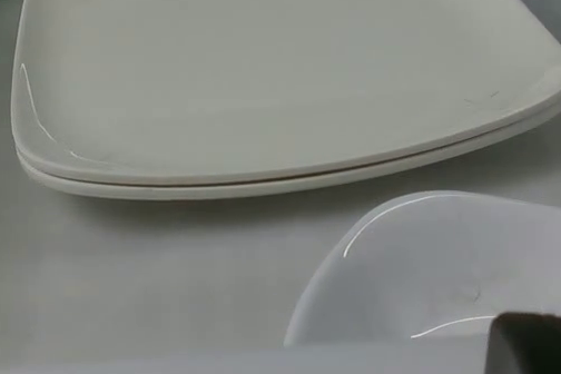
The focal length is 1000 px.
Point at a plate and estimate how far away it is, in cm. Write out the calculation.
Location: (324, 45)
Opposite edges: (12, 89), (529, 12)
Size in pixels = √((529 − 12)² + (89 − 12)²) = 523 px
True size ≈ 23.4 cm
Depth = focal length × true size / size in pixels = 1000 × 23.4 / 523 = 44.7 cm
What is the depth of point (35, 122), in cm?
43.5
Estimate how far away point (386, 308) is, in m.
0.309
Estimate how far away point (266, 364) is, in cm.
14.1
